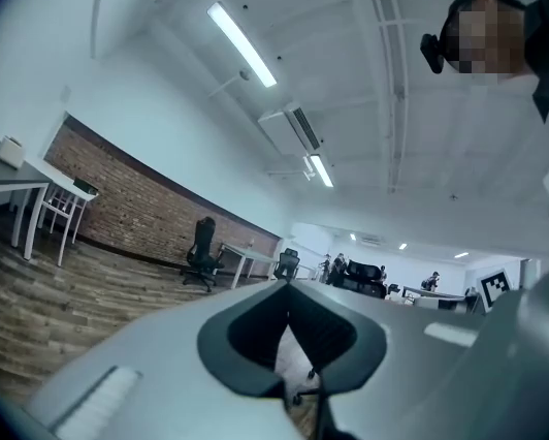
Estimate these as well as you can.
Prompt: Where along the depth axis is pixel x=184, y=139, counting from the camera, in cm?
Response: 201.8

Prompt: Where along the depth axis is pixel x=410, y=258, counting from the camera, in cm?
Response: 356.5

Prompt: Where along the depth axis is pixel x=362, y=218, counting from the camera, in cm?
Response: 339.0

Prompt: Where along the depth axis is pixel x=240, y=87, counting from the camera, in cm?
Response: 195.2

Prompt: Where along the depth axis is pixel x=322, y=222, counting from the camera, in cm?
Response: 390.5

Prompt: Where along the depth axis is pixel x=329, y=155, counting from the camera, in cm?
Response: 295.3

